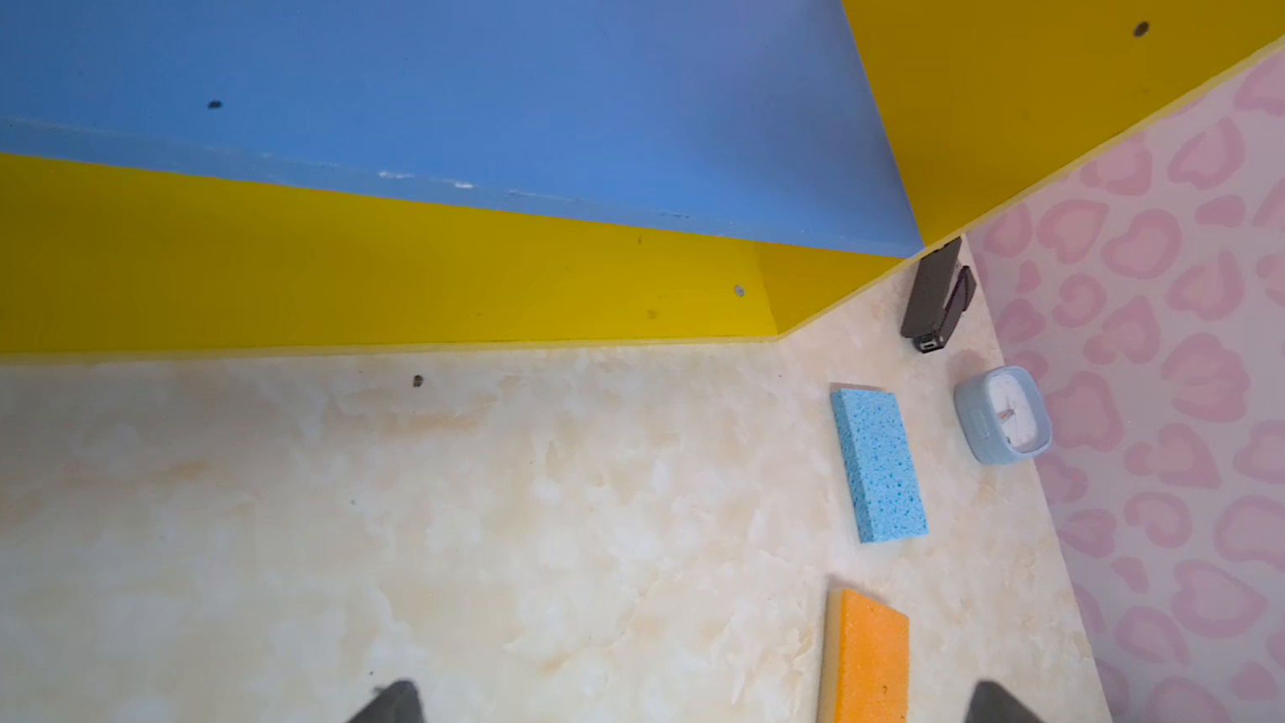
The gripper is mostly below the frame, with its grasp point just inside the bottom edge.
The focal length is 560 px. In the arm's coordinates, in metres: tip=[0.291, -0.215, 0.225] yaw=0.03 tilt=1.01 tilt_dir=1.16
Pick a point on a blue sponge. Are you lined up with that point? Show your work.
Blue sponge: at (885, 489)
Spot straight below the gripper: (418, 680)
Error right in the picture ≈ 0.334 m
Error up in the picture ≈ 0.125 m
Picture right, in the arm's axes = (cos(yaw), sin(yaw)) = (cos(0.03), sin(0.03)) = (1.000, 0.030)
Picture up, in the arm's axes = (-sin(yaw), cos(yaw)) = (-0.030, 1.000)
Move = error right × picture right + error up × picture up = 0.334 × (1.000, 0.030) + 0.125 × (-0.030, 1.000) = (0.330, 0.135) m
New position = tip + move = (0.291, -0.215) + (0.330, 0.135) = (0.621, -0.080) m
Length of the move = √(0.330² + 0.135²) = 0.357 m
Lined up (within 0.02 m)? 0.357 ≥ 0.02, so no
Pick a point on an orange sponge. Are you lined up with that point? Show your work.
Orange sponge: at (862, 719)
Spot straight below the gripper: (418, 680)
Error right in the picture ≈ 0.274 m
Error up in the picture ≈ -0.028 m
Picture right, in the arm's axes = (cos(yaw), sin(yaw)) = (cos(0.03), sin(0.03)) = (1.000, 0.030)
Picture up, in the arm's axes = (-sin(yaw), cos(yaw)) = (-0.030, 1.000)
Move = error right × picture right + error up × picture up = 0.274 × (1.000, 0.030) + (-0.028) × (-0.030, 1.000) = (0.275, -0.020) m
New position = tip + move = (0.291, -0.215) + (0.275, -0.020) = (0.566, -0.235) m
Length of the move = √(0.275² + (-0.020)²) = 0.276 m
Lined up (within 0.02 m)? 0.276 ≥ 0.02, so no
